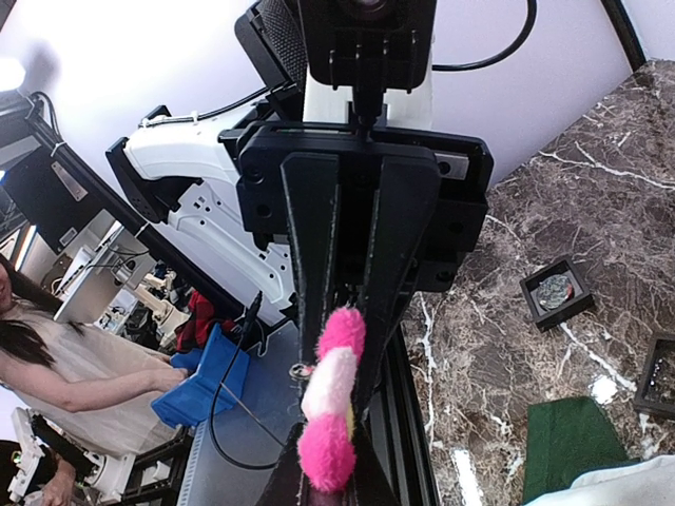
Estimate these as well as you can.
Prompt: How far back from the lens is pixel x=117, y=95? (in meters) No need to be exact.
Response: Depth: 0.54 meters.

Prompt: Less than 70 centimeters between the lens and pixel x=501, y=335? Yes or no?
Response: yes

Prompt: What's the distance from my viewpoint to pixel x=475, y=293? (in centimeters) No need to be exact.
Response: 45 centimeters.

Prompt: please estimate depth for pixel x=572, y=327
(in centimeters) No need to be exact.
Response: Pixel x=572, y=327 sits about 31 centimeters away.

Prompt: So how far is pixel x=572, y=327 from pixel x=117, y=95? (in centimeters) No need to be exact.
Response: They're about 77 centimeters apart.

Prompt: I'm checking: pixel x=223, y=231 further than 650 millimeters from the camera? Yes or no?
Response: no

